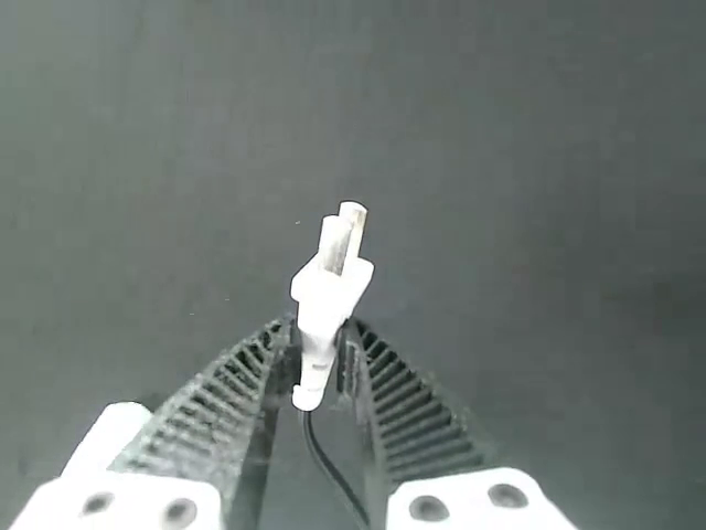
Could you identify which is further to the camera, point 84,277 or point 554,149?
point 84,277

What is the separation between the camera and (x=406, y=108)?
0.268 m

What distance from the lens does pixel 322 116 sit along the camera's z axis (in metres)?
0.279

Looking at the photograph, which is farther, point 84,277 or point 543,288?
point 84,277

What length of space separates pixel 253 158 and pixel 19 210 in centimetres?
15.9

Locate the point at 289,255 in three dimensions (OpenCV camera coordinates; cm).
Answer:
(-3.1, -0.1, 27.3)

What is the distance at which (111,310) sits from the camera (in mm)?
293

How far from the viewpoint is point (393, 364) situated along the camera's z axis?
0.354 ft

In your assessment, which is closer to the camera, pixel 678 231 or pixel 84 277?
pixel 678 231

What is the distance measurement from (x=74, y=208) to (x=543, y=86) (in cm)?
27.7

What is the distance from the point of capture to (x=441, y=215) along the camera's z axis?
257mm

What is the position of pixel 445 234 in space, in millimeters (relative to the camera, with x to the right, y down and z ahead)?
(50, -12, 256)

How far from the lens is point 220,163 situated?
0.950ft

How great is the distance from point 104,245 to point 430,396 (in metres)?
0.261

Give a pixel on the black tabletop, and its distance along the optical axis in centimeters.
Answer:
(530, 165), 25.0 centimeters

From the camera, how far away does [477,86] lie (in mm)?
261

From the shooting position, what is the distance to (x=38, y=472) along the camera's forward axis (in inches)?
11.42

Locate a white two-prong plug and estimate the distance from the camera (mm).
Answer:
(328, 275), 121 mm

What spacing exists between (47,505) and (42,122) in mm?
318
